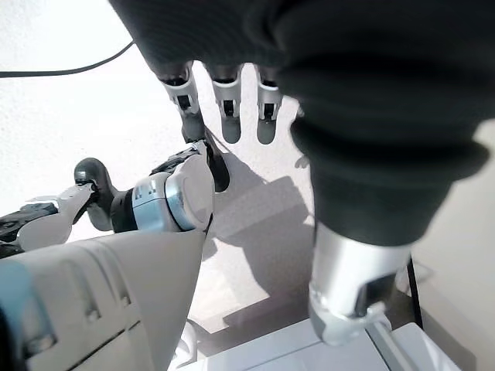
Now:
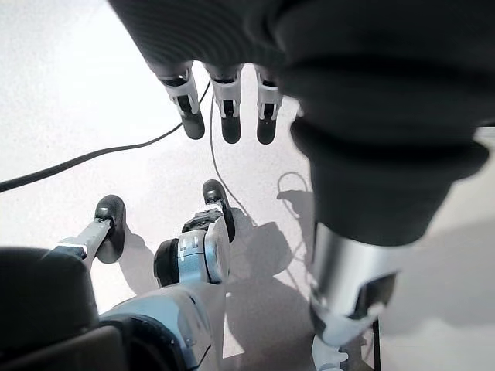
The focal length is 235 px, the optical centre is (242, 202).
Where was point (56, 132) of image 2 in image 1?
[16, 102]
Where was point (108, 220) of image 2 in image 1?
[89, 184]
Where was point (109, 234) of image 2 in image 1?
[94, 198]
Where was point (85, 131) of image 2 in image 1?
[43, 93]
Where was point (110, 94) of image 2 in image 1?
[55, 42]
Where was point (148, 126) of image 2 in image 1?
[105, 70]
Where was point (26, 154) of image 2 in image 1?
out of view
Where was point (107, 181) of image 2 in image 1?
[83, 146]
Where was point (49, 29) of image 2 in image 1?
out of view
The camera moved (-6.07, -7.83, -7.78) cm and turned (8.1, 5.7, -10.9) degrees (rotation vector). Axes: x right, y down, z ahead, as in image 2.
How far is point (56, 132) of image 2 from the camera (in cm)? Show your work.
Match in image 1: (16, 102)
Lens distortion: too large to triangulate
Depth by eye ≈ 63.9 cm
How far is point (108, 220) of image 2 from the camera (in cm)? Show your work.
Match in image 1: (89, 184)
Lens distortion: small
With the camera's turn undone = (89, 184) rotated by (-8.1, -5.7, 10.9) degrees = (59, 184)
Disparity in x = 59 - 108 = -49 px
Pixels from centre = 59 - 242 = -183 px
Depth = (focal length * move right - pixels from centre * move ahead) / disparity = (235 * (-6.07) - (-183) * (-7.78)) / (-49) = (-1426.45 - 1423.74) / (-49) = -2850.19 / (-49) = 58.2 cm
